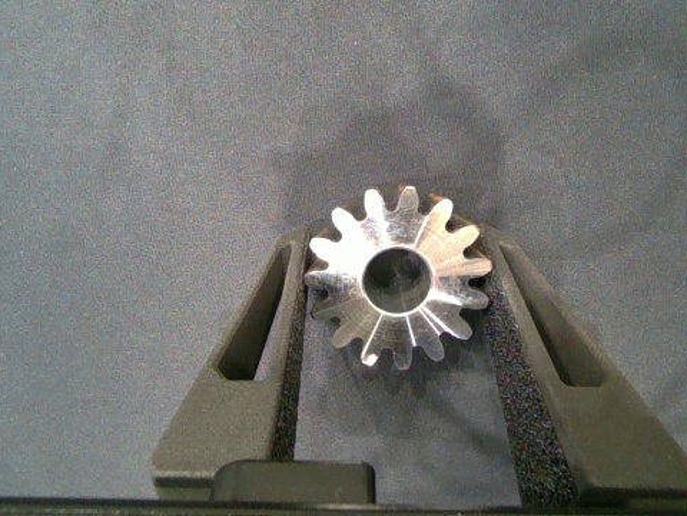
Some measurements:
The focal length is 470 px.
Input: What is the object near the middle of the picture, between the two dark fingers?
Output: It is a shiny metal gear with a round hole in its centre.
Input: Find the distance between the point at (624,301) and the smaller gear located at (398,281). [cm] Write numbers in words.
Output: Seven centimetres.
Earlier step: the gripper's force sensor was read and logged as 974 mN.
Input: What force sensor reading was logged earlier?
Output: 974 mN
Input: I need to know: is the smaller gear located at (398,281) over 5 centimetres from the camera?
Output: Yep.
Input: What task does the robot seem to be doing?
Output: It seems to be gripping a metal gear to pick it up or put it down.
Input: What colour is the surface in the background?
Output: Grey
